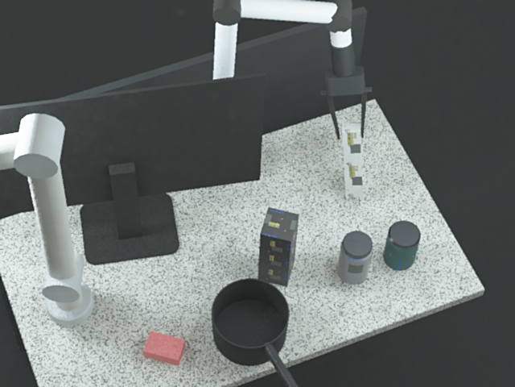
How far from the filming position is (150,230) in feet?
9.23

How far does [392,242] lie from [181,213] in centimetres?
51.1

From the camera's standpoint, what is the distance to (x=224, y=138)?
2.58 metres

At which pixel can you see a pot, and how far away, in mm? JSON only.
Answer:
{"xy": [252, 324], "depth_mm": 2696}

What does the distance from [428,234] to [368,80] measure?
1.49 meters

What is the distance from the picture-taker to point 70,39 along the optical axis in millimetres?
4315

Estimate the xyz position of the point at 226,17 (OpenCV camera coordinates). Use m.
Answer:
(-0.062, -0.351, 2.404)

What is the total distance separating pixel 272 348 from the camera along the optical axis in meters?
2.56

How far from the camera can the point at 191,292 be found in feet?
8.99

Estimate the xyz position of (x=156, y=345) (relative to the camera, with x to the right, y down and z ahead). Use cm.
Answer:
(-22.1, 33.2, 263.3)

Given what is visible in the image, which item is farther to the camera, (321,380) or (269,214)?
(321,380)

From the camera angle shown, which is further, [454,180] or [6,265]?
[454,180]

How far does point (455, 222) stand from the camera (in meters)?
3.94

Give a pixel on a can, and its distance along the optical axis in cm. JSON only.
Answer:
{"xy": [401, 245], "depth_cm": 269.4}

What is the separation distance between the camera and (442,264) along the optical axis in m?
2.80

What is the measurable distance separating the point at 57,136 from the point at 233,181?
0.64 metres

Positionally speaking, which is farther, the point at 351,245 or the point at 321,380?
the point at 321,380

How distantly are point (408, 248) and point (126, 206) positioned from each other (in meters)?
0.64

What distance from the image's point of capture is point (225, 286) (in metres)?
2.64
